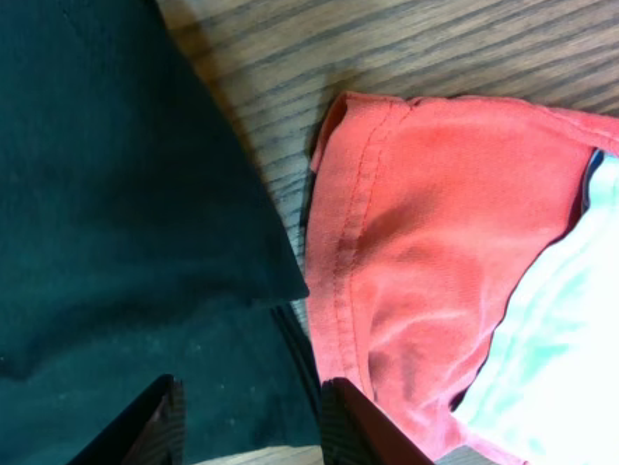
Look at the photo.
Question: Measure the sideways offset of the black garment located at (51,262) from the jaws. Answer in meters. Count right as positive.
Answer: -0.071

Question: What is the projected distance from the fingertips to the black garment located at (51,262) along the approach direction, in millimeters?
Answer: 69

